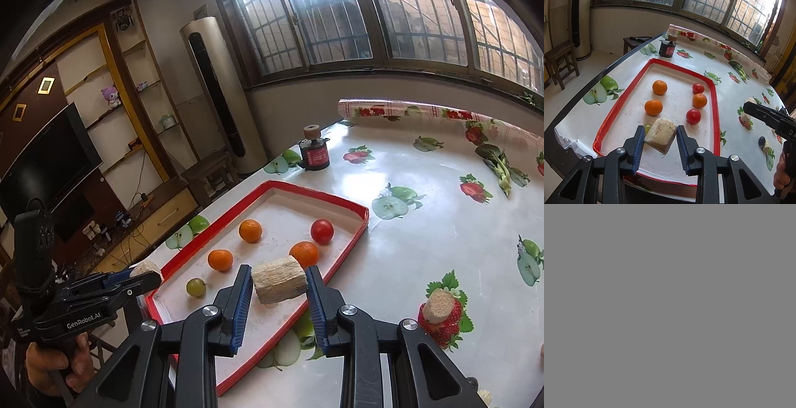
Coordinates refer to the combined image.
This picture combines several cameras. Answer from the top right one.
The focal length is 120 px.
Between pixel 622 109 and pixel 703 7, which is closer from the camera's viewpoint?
pixel 622 109

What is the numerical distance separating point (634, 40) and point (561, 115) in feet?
4.065

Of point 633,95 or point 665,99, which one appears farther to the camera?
point 665,99

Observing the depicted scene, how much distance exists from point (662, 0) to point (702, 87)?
1600 mm

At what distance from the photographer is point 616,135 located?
0.182 metres

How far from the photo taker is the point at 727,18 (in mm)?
1041

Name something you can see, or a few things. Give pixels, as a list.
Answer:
- barred windows [703, 0]

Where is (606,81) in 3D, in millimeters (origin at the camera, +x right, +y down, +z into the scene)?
(-146, -47, 236)

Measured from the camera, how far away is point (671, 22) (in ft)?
3.901

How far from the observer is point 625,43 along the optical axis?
1.125 meters

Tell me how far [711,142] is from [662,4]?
1.640 metres

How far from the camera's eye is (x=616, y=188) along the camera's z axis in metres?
0.042

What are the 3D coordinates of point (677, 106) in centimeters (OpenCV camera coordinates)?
(1.6, 1.0, 26.9)

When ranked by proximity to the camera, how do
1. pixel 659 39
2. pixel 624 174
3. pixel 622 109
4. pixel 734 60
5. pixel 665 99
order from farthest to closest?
pixel 734 60, pixel 659 39, pixel 665 99, pixel 622 109, pixel 624 174

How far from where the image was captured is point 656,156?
18.0 cm

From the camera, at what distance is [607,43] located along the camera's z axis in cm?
153.5

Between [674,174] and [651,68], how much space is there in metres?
0.292

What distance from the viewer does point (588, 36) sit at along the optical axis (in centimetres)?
126.7
